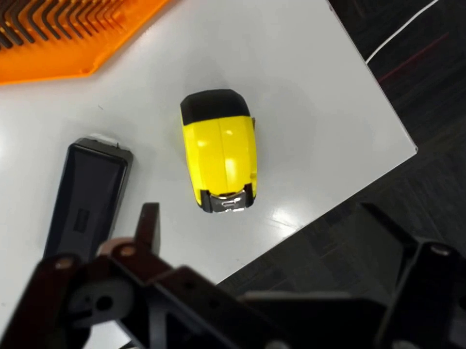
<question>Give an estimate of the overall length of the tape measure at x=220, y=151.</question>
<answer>Approximately 8.5 cm.</answer>
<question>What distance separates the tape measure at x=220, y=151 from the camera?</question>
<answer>Maybe 22.4 cm.</answer>
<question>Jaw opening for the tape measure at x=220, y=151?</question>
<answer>Somewhere near 4.6 cm.</answer>
